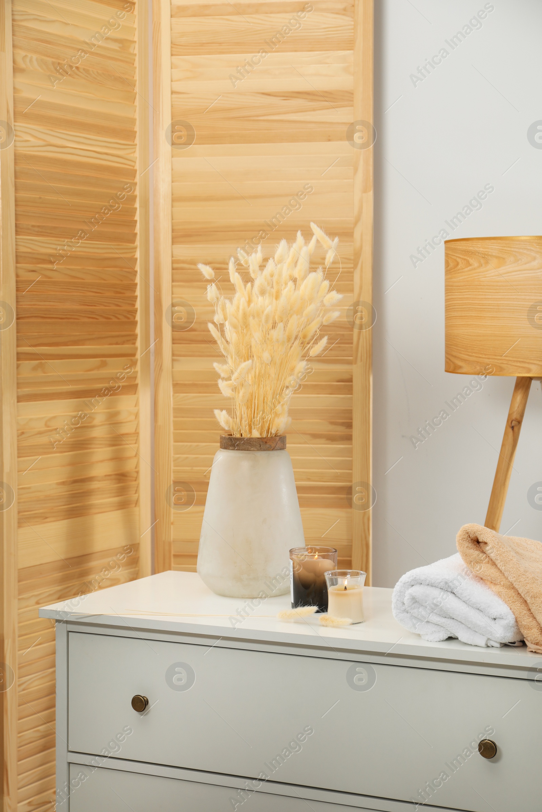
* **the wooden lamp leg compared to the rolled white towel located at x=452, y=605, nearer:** The rolled white towel
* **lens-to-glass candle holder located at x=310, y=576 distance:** 1.8 m
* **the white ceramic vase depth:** 1.9 m
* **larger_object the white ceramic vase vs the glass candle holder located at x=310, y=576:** The white ceramic vase
